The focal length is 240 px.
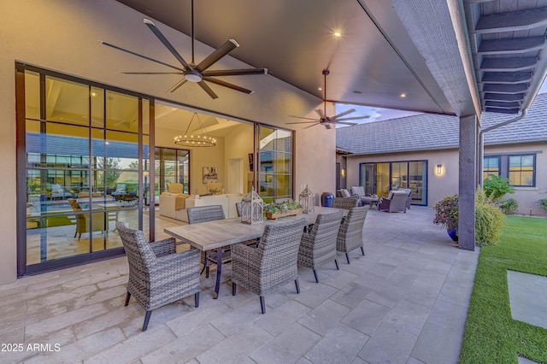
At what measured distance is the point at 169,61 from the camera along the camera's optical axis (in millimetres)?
4379

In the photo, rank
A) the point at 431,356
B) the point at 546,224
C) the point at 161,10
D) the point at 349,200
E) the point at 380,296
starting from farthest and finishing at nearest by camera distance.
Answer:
the point at 546,224 → the point at 349,200 → the point at 161,10 → the point at 380,296 → the point at 431,356

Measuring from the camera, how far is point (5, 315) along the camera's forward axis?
91.4 inches

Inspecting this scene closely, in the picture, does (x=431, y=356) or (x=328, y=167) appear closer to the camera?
(x=431, y=356)

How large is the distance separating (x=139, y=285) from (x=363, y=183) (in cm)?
1197

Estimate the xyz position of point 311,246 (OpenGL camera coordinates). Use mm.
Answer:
(499, -847, -3088)

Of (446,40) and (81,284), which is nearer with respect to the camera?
(446,40)

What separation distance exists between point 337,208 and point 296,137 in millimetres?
3182

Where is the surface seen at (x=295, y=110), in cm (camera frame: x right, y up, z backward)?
(68, 222, -732)

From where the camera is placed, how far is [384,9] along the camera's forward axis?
2.95 meters

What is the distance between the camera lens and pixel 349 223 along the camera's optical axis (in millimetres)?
3682

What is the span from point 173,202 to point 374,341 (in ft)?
23.4

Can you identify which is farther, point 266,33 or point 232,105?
point 232,105

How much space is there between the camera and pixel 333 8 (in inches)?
136

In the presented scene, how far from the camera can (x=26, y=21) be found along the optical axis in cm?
309

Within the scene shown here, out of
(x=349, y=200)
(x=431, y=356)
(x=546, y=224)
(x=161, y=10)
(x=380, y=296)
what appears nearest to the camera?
(x=431, y=356)

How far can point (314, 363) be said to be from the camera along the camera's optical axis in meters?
1.77

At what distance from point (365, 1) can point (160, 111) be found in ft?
26.1

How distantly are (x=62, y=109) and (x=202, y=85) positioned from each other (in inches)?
86.2

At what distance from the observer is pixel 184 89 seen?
4.62 metres

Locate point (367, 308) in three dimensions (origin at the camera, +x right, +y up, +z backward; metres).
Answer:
(1.00, -1.35, -2.51)

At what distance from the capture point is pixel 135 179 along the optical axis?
4234mm

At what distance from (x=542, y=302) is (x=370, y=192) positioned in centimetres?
980
